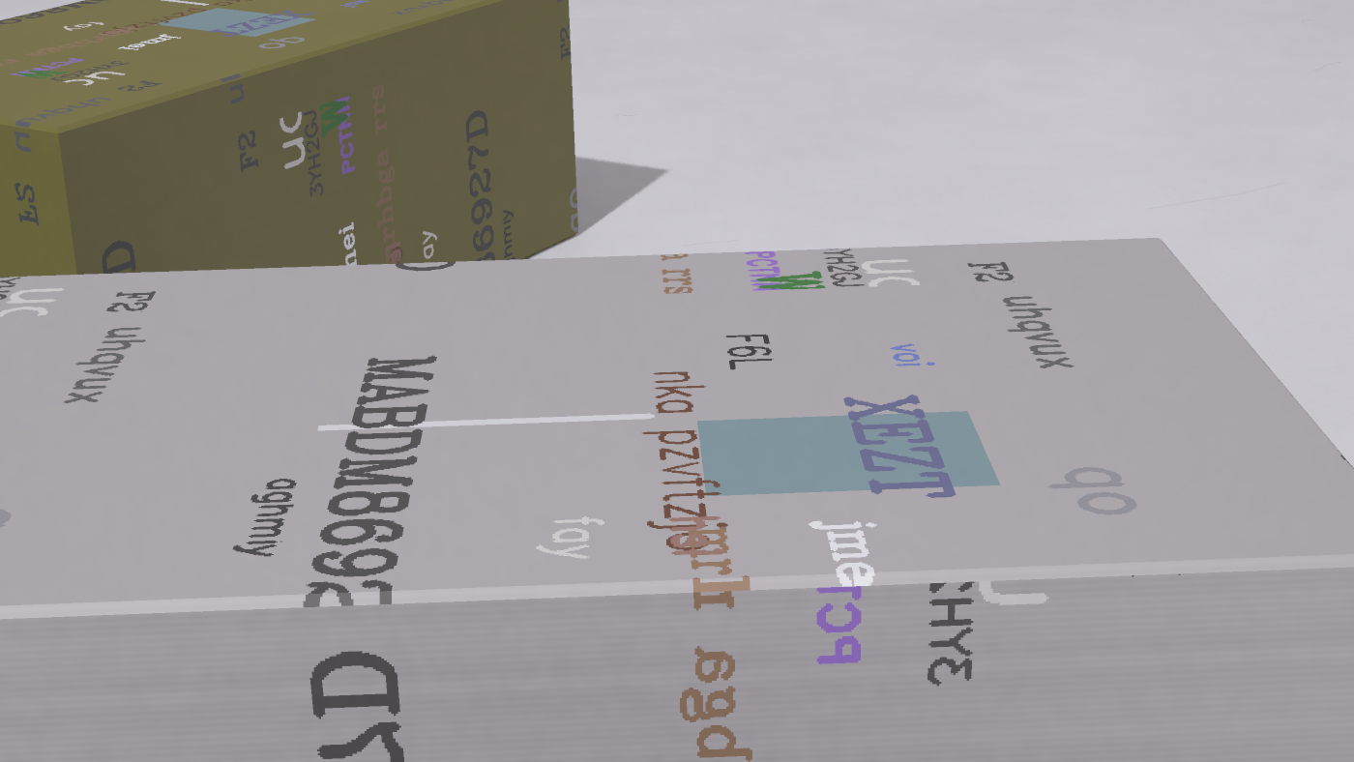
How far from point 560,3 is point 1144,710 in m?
0.304

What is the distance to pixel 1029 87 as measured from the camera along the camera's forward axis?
0.597 m

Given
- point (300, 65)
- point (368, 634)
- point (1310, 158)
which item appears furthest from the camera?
point (1310, 158)

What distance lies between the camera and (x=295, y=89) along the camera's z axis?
38.7 cm

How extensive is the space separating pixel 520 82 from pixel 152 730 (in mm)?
287

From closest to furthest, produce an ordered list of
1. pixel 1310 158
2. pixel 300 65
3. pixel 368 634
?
pixel 368 634, pixel 300 65, pixel 1310 158

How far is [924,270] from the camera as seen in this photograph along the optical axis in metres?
0.245

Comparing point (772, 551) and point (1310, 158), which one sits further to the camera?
point (1310, 158)

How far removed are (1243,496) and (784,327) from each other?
0.060 meters

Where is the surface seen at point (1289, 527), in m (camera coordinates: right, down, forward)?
(0.052, 0.012, 0.179)

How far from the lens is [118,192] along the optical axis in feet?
1.161

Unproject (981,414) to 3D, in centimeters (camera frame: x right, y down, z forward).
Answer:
(3.0, 0.3, 20.4)

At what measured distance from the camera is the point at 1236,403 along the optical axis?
0.205 m

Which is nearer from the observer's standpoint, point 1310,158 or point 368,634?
point 368,634

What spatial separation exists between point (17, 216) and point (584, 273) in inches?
5.75

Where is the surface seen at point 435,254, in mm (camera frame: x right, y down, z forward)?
(-50, -26, 431)

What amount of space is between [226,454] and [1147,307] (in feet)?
0.332

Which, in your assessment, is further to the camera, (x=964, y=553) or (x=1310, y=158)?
(x=1310, y=158)

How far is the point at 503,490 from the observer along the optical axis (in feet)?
0.622

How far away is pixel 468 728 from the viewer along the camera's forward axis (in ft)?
0.576

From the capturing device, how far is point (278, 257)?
0.391 meters

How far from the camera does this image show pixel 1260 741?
7.04 inches

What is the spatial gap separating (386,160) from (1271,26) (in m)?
0.359
